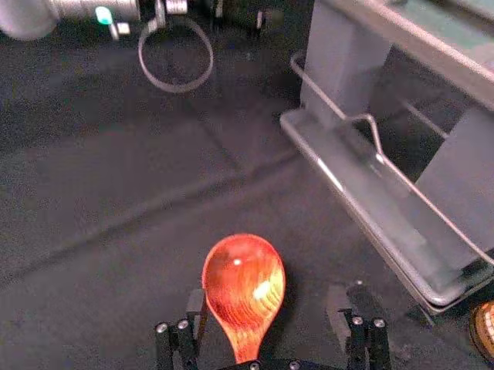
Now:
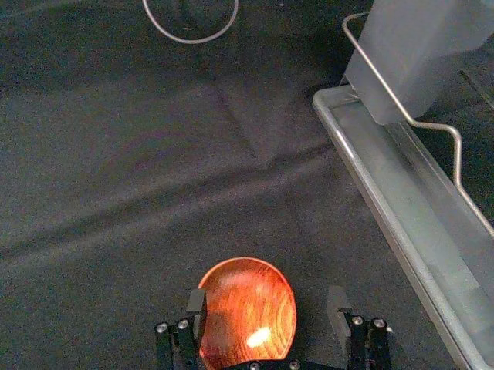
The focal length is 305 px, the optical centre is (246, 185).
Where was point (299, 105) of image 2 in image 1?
[269, 128]
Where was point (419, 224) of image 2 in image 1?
[375, 202]
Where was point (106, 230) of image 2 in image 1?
[124, 237]
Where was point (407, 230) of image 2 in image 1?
[365, 208]
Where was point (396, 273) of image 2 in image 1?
[362, 242]
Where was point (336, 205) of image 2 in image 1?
[307, 197]
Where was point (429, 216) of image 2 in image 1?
[382, 194]
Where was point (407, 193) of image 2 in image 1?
[363, 180]
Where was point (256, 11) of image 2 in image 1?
[228, 64]
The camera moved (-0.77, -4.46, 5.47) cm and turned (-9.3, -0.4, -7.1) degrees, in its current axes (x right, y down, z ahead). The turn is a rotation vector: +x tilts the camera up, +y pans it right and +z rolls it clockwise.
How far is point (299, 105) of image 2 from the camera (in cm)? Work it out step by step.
In image 1: (269, 128)
Lens distortion: small
Corrected for the turn = (269, 128) rotated by (9.3, 0.4, 7.1) degrees = (283, 78)
Parallax in y = 78 - 105 = -27 px
Pixels from centre = 78 - 185 = -107 px
Depth = (focal length · move down - pixels from centre · move ahead) / parallax = (305 · (-4.46) - (-107) · 5.47) / (-27) = (-1360.3 - (-585.29)) / (-27) = -775.01 / (-27) = 28.7 cm
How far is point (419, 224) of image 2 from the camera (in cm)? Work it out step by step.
In image 1: (375, 202)
Lens distortion: small
Corrected for the turn = (375, 202) rotated by (9.3, 0.4, 7.1) degrees = (377, 169)
Parallax in y = 169 - 224 = -55 px
Pixels from centre = 169 - 185 = -16 px
Depth = (focal length · move down - pixels from centre · move ahead) / parallax = (305 · (-4.46) - (-16) · 5.47) / (-55) = (-1360.3 - (-87.52)) / (-55) = -1272.78 / (-55) = 23.1 cm
